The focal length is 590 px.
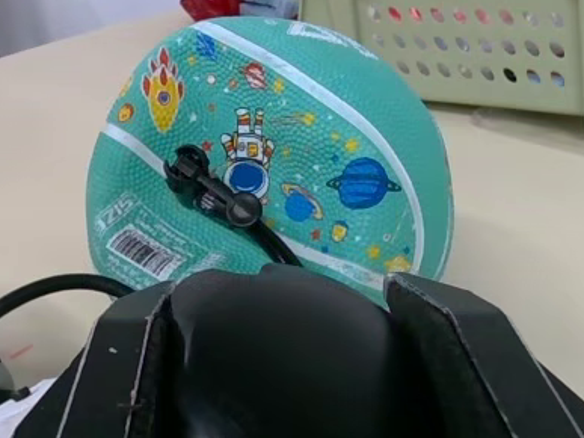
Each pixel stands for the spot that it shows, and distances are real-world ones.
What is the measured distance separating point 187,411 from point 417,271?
0.605ft

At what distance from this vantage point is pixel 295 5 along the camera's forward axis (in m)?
0.722

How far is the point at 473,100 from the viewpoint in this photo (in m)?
0.537

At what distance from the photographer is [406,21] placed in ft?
1.750

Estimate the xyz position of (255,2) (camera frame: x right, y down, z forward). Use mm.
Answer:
(-49, -285, 799)

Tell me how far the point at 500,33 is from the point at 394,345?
1.584 feet

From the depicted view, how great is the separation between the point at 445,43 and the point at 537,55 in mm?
73

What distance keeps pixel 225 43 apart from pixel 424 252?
118 millimetres

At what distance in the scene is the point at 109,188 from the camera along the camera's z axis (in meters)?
0.249

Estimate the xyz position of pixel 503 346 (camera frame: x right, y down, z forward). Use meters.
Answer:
(0.024, 0.015, 0.069)

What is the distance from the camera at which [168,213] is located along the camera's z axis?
242 mm

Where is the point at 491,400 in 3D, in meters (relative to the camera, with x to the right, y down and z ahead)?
(0.021, 0.019, 0.063)

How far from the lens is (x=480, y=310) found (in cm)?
7.5

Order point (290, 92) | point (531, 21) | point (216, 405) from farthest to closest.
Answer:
point (531, 21) → point (290, 92) → point (216, 405)

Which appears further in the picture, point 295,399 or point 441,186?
point 441,186

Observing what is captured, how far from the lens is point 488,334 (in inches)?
2.78

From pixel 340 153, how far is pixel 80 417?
7.05 inches

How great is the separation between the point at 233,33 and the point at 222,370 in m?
0.206

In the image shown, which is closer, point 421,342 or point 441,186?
point 421,342

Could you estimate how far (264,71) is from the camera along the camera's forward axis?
9.41 inches

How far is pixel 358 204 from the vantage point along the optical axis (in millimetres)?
226

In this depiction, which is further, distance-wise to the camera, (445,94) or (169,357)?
(445,94)

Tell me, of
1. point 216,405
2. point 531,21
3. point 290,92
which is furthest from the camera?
point 531,21
